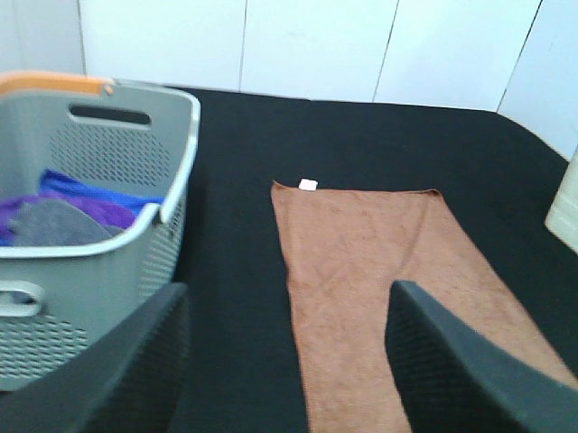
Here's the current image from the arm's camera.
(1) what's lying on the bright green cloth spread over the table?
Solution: the cloth spread on the table is brown, not green, and it just has a small white tag at its edge.
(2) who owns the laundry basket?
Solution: can't tell from the photo
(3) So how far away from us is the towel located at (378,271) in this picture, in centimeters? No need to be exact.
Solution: I'd estimate 63 cm.
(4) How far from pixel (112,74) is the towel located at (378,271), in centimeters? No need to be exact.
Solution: It's about 83 cm.
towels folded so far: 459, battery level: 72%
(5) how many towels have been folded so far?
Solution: 459 towels
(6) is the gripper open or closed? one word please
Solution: open
